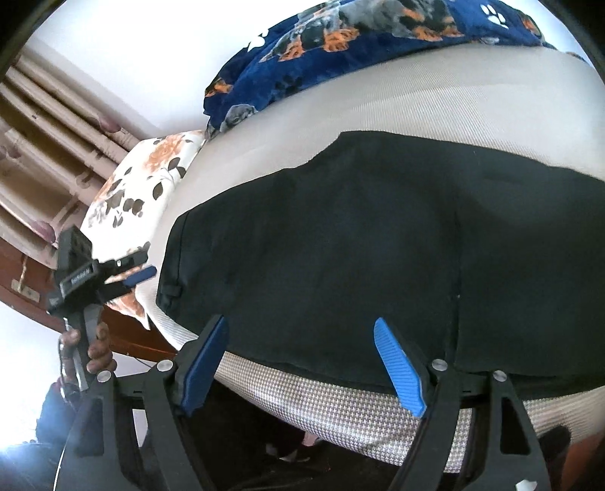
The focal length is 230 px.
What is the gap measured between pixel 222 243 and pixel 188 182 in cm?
37.6

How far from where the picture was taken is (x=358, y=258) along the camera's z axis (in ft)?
0.556

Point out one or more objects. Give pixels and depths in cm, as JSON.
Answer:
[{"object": "white pillow", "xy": [136, 199], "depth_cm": 54.1}]

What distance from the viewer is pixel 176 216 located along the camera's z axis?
46.9cm

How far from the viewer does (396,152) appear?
7.17 inches

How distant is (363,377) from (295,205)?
0.163 metres

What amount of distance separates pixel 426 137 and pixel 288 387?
0.268m

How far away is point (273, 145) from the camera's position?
1.149 ft

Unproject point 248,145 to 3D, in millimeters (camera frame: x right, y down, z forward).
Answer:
(-103, -216, 408)

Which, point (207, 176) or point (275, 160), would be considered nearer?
point (275, 160)

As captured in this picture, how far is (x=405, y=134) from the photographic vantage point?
0.686ft

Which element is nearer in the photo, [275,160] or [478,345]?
[478,345]

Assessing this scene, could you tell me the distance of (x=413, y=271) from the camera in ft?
0.469

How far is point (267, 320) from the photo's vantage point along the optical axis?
0.193 m

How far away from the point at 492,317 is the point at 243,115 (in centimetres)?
62.1

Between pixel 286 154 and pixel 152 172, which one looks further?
pixel 152 172

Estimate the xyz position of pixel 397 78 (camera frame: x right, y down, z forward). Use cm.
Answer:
(15.0, -27.8, 26.1)

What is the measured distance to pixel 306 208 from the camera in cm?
21.3
